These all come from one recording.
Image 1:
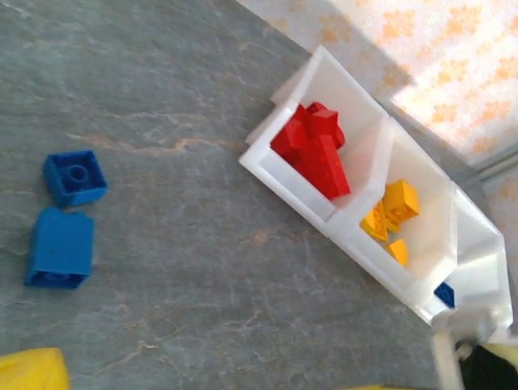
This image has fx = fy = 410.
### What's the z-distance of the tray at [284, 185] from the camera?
around 39.3 cm

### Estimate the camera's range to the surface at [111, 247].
around 29.6 cm

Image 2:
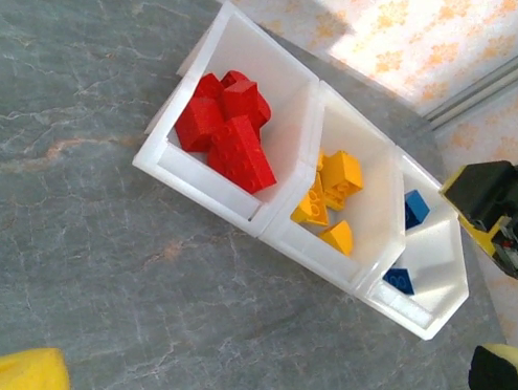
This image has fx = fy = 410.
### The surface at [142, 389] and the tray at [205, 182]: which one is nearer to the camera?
the surface at [142, 389]

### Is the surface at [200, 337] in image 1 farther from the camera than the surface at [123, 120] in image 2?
nope

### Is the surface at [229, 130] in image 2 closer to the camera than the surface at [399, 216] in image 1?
yep

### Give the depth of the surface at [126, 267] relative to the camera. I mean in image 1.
around 29.6 cm

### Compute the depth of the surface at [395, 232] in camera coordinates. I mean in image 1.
around 52.5 cm

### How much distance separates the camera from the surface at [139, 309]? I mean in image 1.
around 28.8 cm

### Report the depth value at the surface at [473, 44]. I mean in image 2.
around 69.2 cm

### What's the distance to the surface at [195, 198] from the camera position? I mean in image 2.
around 32.8 cm

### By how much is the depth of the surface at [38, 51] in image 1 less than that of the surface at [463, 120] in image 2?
47.1 cm

